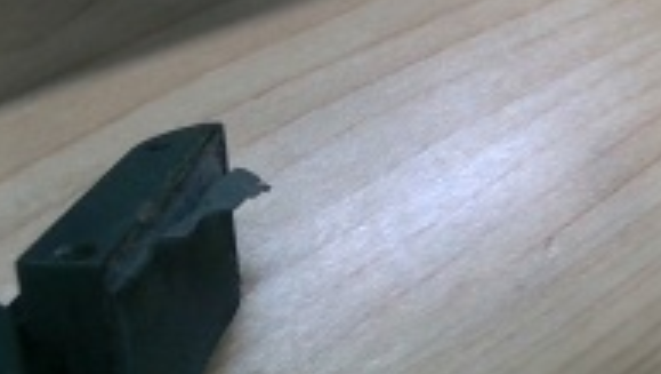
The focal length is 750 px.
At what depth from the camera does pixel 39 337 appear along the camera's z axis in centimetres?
7.0

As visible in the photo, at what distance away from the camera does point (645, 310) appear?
0.375 feet

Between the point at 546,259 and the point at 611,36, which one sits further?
the point at 611,36

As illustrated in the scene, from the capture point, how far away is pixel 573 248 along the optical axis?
0.118 meters

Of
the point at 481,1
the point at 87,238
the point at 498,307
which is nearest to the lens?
the point at 87,238

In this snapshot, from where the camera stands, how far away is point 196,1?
0.434 ft

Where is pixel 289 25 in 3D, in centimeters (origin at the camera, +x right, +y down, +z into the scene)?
(-0.7, -2.8, 13.2)

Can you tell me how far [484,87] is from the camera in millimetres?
131

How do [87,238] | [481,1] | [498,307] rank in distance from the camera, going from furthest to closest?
[481,1] → [498,307] → [87,238]

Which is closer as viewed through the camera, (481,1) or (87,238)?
(87,238)

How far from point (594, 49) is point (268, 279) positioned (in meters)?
0.077

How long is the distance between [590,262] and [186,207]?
68 millimetres

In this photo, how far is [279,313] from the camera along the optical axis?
0.108 metres

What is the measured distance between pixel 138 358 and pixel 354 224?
0.051 metres

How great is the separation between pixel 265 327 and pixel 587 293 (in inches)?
1.99

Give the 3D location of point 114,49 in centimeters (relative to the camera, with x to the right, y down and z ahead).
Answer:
(-3.4, -2.2, 12.6)

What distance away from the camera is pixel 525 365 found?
0.355ft

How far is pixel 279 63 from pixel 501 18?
44mm

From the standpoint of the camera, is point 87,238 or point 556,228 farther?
point 556,228

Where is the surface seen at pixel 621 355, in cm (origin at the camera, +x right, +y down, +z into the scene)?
(4.5, 2.6, 11.0)

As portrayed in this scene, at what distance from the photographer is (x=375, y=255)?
11.4 centimetres

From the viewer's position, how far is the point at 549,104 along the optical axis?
0.131 m

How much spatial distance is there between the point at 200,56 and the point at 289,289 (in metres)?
0.043
